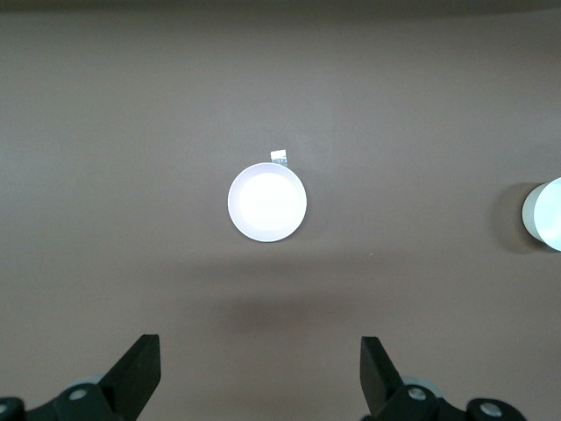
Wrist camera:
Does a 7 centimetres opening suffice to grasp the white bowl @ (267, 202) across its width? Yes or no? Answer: No.
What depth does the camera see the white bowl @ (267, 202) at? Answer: 55.4 centimetres or so.
